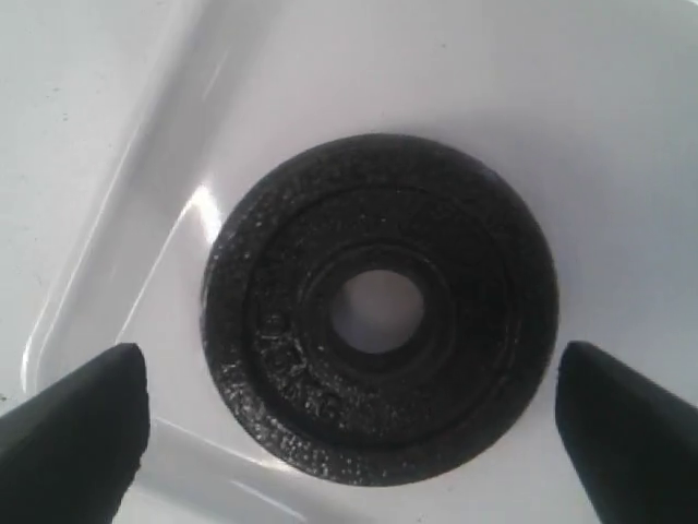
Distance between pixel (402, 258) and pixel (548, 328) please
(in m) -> Approximately 0.041 meters
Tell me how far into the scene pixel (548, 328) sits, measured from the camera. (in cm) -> Approximately 13.8 centimeters
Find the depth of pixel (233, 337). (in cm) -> Approximately 14.2 centimeters
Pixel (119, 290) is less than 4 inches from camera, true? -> No
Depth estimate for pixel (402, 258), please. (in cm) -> Approximately 13.9 centimeters
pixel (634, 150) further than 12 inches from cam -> No
